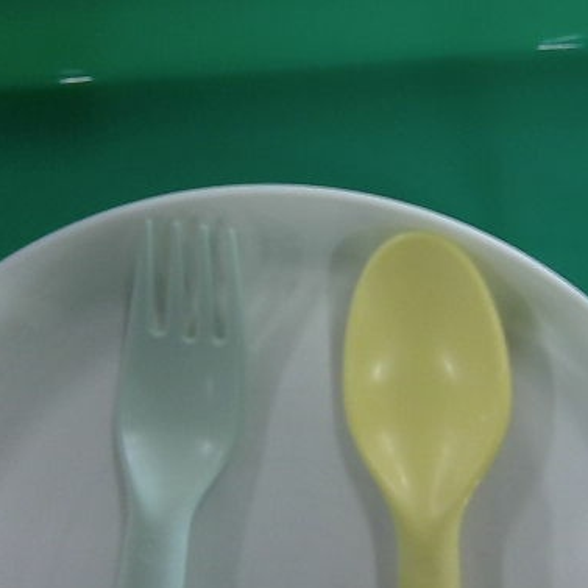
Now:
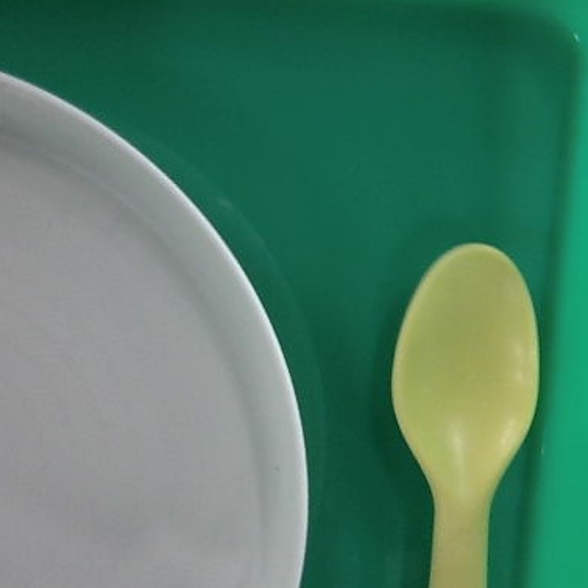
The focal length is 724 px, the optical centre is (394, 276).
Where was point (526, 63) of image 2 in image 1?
out of view
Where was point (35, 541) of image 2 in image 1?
out of view
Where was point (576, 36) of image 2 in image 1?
out of view
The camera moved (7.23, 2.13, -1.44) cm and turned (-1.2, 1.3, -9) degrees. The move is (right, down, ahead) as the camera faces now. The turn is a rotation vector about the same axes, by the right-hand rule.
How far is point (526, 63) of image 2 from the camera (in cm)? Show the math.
Same point in image 1: out of view, so can't triangulate
Depth ≈ 17.0 cm
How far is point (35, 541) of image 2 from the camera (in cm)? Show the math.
Same point in image 1: out of view, so can't triangulate
Depth ≈ 16.7 cm
